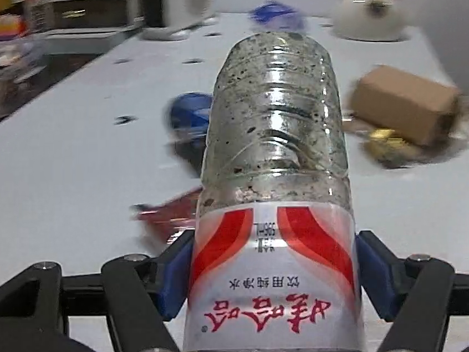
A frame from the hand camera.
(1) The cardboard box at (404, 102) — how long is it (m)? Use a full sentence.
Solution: The actual length of the cardboard box at (404, 102) is close to 0.134 m.
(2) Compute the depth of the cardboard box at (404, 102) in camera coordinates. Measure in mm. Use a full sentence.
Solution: The depth of the cardboard box at (404, 102) is 483 mm.
